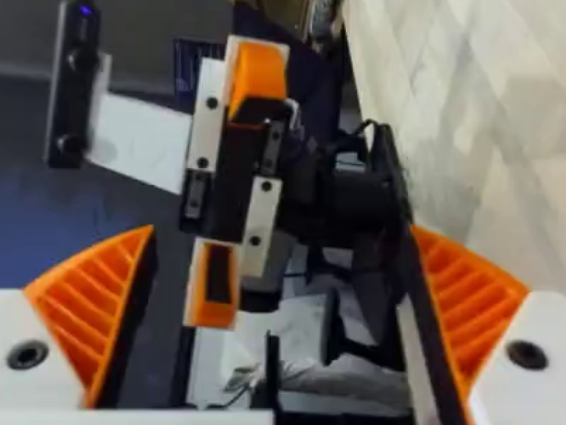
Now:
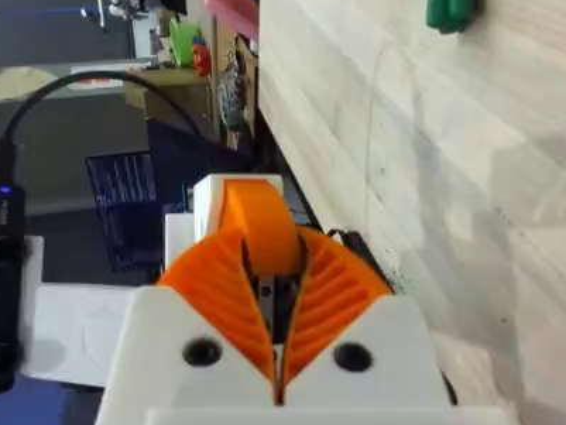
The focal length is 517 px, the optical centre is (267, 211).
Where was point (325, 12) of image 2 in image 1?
out of view
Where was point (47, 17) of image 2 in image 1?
out of view
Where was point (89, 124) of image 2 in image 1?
[185, 12]
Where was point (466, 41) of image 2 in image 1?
out of view
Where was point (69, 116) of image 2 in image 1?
out of view
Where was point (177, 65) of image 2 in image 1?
out of view
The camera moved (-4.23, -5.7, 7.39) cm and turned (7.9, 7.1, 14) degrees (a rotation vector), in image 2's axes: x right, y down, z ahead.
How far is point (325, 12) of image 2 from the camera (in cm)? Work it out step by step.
Match in image 1: out of view, so can't triangulate
Depth ≈ 52.6 cm
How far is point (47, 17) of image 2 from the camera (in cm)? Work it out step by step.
Match in image 1: out of view, so can't triangulate
Depth ≈ 386.4 cm
